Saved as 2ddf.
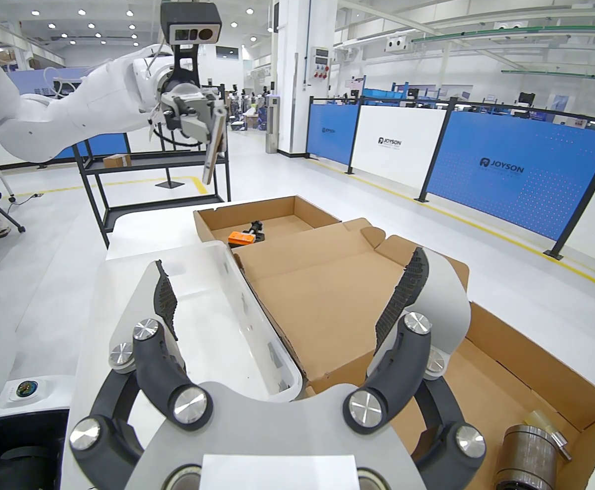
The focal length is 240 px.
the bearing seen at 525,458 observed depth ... 221 millimeters
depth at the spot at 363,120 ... 3759 millimeters
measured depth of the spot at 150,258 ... 377 millimeters
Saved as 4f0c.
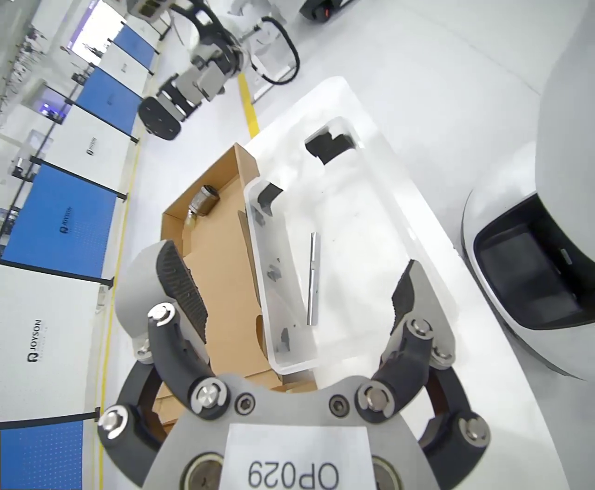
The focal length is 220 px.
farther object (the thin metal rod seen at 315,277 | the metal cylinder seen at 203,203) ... the metal cylinder
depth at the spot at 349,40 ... 1533 millimeters
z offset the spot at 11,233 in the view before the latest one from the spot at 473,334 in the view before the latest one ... 1480 millimeters
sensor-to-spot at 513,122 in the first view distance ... 2265 millimeters
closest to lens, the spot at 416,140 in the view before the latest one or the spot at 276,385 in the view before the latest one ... the spot at 276,385 in the view before the latest one
